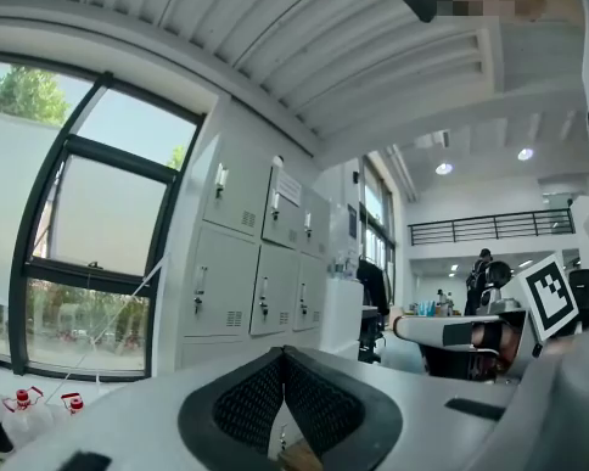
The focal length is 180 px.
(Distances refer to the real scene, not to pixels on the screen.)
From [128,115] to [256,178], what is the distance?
4.299 feet

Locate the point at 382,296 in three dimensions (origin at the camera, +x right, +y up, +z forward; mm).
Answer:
(1375, -908, 2631)

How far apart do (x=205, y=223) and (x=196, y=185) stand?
0.803 ft

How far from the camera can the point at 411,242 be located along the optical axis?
17.180ft

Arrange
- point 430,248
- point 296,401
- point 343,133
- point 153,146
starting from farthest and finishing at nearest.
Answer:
point 430,248, point 343,133, point 153,146, point 296,401

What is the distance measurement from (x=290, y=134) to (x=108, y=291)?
2046 mm

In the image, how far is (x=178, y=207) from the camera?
104.1 centimetres

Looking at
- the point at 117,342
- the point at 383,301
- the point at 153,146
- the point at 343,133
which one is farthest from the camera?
the point at 383,301

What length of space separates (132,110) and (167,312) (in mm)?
1610

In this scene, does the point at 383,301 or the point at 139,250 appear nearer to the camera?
the point at 139,250

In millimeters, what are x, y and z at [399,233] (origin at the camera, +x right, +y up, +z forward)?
(3037, 116, 5037)

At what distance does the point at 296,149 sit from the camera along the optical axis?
193.5 centimetres

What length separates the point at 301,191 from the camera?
1.127 metres

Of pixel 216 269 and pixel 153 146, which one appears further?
pixel 153 146

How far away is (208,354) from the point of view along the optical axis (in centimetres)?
58.0

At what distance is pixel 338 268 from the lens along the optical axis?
1363mm

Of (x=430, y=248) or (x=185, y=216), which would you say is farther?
(x=430, y=248)

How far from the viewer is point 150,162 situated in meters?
1.068

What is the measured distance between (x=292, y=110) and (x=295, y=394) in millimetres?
2171

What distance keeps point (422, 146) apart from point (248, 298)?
18.553 feet

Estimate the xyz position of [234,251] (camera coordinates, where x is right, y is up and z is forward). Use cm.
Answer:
(-25.4, -6.5, 74.8)

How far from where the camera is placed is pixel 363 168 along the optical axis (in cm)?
391.4

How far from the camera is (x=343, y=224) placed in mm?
1662
